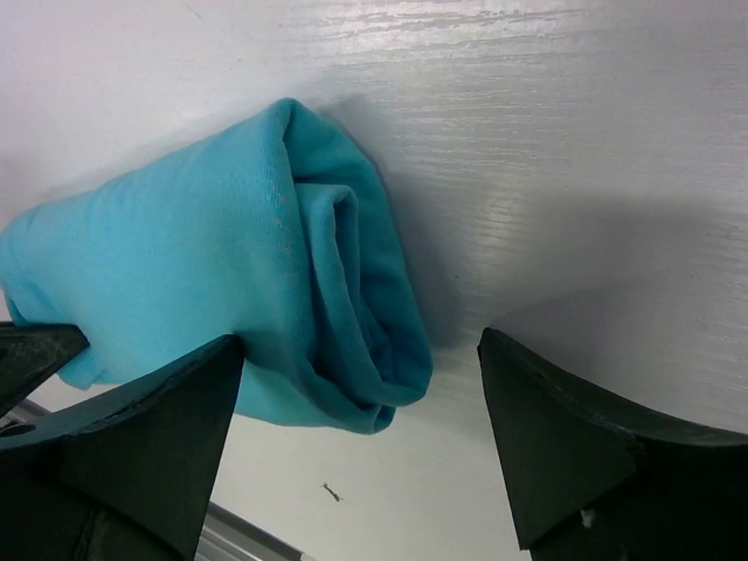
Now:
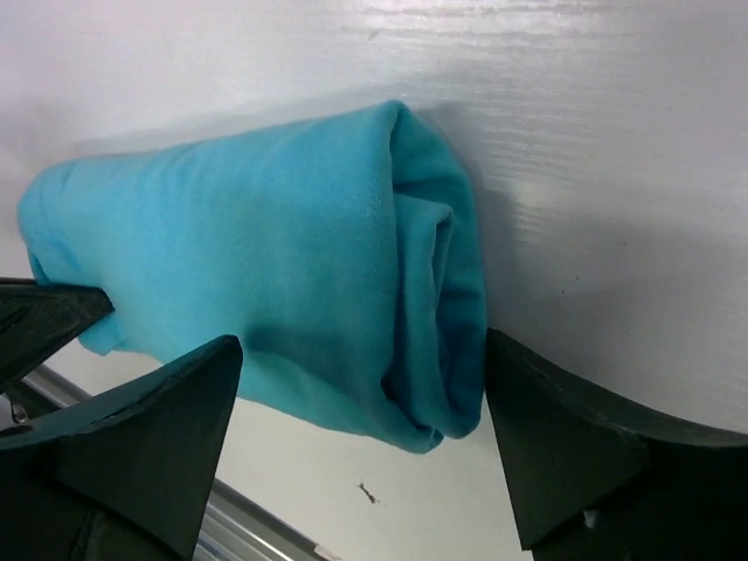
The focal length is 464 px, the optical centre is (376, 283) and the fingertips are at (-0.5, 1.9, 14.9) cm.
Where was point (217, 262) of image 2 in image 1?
[160, 273]
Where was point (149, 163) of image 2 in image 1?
[95, 192]
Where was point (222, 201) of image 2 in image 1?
[153, 213]
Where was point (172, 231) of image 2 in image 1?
[117, 251]
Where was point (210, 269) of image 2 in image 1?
[152, 280]
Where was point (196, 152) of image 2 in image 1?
[132, 175]
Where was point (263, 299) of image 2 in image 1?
[198, 300]
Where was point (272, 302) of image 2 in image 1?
[206, 300]
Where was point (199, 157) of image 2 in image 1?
[134, 178]
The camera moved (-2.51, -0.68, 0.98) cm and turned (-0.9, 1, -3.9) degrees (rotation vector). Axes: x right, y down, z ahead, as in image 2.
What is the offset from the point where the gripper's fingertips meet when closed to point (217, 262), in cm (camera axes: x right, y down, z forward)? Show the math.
Match in image 1: (160, 273)
Lens distortion: small
With the camera's turn undone = (160, 273) rotated by (0.9, -1, 3.9) degrees = (151, 251)
Shift in x = 151 − 217 = -66 px
Pixels from centre = 151 − 376 = -225 px
Depth = (focal length × move right − pixels from centre × move ahead) ÷ shift = (464 × (-2.51) − (-225) × 0.98) ÷ (-66) = (-1164.64 − (-220.5)) ÷ (-66) = -944.14 ÷ (-66) = 14.3 cm
Right of the camera = (x − centre x) × depth ÷ focal length = (217 − 376) × 14.3 ÷ 464 = -4.9 cm
Down from the camera = (y − centre y) × depth ÷ focal length = (262 − 283) × 14.3 ÷ 464 = -0.6 cm
From the fingertips = (right, down, depth) − fingertips = (-4.9, -0.6, 14.3) − (-0.5, 1.9, 14.9) = (-4.4, -2.5, -0.6) cm
Would the fingertips close on that exact spot? no
